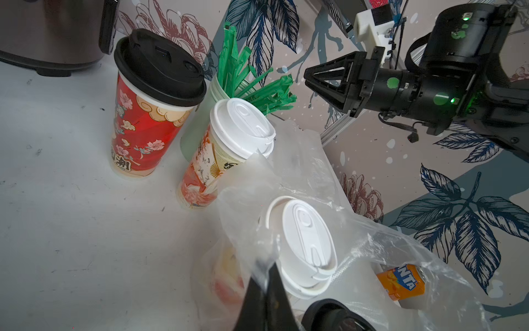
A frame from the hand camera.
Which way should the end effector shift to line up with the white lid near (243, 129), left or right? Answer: left
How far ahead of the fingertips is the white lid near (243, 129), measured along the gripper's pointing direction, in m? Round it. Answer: around 0.14 m
